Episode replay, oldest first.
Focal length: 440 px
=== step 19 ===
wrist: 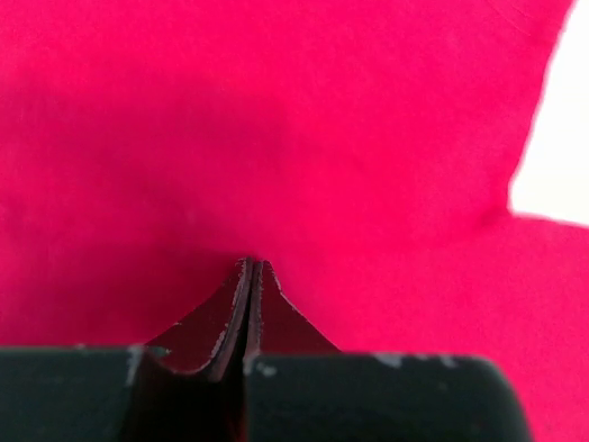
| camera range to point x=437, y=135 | 17.8 cm |
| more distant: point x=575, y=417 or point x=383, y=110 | point x=575, y=417 |
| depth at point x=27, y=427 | 2.9 cm |
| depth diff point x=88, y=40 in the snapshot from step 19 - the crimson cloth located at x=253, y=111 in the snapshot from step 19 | -2.2 cm |
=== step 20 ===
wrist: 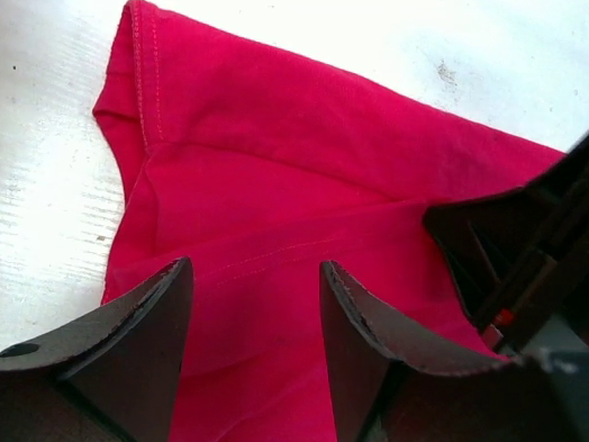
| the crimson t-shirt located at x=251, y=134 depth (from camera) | 22.4 cm |
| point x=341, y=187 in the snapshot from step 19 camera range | 16.5 cm |
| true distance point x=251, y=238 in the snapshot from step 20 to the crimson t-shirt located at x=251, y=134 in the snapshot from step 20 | 5.3 cm |
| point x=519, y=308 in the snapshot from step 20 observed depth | 17.1 cm |
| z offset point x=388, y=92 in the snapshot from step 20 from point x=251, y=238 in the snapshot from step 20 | 4.4 cm |
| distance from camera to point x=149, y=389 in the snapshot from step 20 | 9.8 cm |
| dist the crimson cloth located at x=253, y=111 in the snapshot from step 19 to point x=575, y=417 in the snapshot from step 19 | 22.8 cm |
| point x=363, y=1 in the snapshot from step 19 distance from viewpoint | 15.7 cm |
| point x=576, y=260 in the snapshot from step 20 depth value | 15.1 cm |
